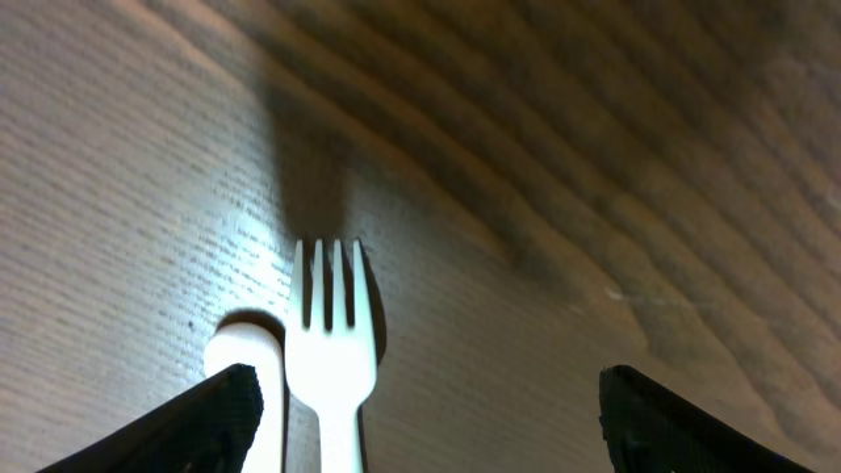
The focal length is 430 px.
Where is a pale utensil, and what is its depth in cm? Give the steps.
Position in the image: (331, 356)
Endpoints: (285, 356), (375, 356)
Apparent size = 375 − 285 = 90 px
Real size ≈ 2.8 cm
Distance from the camera = focal length × real size ÷ apparent size = 430 × 2.8 ÷ 90 = 13.4 cm
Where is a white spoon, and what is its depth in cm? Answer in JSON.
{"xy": [243, 343], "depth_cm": 13.0}
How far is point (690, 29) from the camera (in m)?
0.11
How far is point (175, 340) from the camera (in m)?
0.13
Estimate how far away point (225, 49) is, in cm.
10.1
